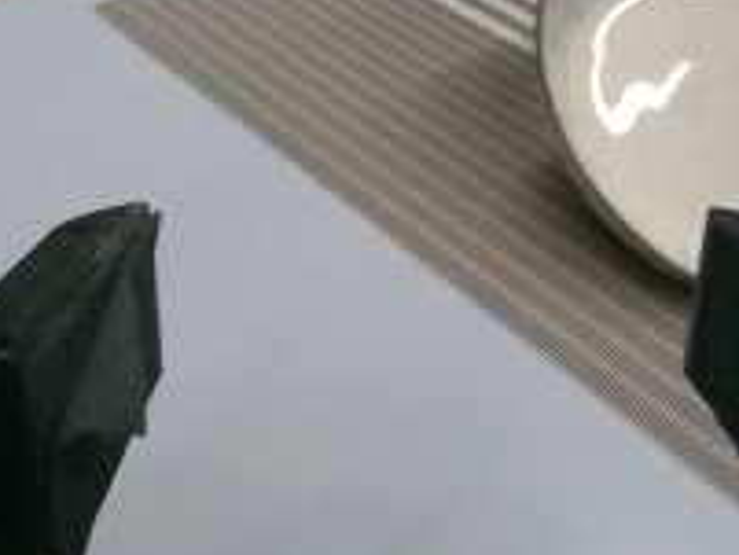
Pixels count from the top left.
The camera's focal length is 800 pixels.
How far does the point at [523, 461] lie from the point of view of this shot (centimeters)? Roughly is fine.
24 cm
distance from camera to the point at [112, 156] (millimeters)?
306 mm
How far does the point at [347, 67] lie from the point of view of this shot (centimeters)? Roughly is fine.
37 cm
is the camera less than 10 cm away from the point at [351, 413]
no
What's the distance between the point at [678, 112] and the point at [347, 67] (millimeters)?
145 mm
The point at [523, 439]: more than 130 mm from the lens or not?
yes
